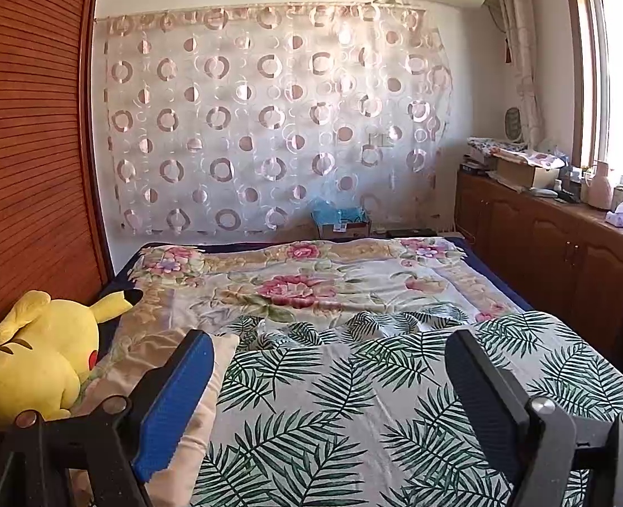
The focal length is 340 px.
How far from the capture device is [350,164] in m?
2.087

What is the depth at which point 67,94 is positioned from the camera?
0.843 m

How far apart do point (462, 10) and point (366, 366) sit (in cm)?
244.5

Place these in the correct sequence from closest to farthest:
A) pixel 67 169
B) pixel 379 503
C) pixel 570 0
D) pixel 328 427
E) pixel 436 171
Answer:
pixel 379 503
pixel 328 427
pixel 67 169
pixel 570 0
pixel 436 171

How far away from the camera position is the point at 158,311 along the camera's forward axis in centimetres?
98.9

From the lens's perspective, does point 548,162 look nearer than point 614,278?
No

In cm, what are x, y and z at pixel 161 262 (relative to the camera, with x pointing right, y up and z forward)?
(-60.4, -3.9, 129.9)

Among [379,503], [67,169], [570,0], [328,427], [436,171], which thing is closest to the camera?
[379,503]

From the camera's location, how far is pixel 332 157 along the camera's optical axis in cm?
206.0

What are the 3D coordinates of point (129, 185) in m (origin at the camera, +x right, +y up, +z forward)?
(-1.152, 0.419, 1.937)

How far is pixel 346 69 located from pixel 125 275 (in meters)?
1.648

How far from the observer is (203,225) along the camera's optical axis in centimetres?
208.9

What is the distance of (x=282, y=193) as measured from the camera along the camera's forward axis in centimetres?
209.9

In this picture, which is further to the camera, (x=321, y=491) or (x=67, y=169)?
(x=67, y=169)

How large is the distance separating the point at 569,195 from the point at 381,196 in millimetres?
1165

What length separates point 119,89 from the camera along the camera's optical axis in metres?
1.706

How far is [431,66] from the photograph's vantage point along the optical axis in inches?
74.52

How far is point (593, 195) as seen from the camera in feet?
4.260

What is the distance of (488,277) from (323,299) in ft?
2.251

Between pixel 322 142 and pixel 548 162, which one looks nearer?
pixel 548 162

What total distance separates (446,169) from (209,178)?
153.7cm

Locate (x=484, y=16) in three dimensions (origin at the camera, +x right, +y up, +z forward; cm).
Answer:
(119.9, 167.2, 178.9)

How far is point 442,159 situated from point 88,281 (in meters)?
2.114
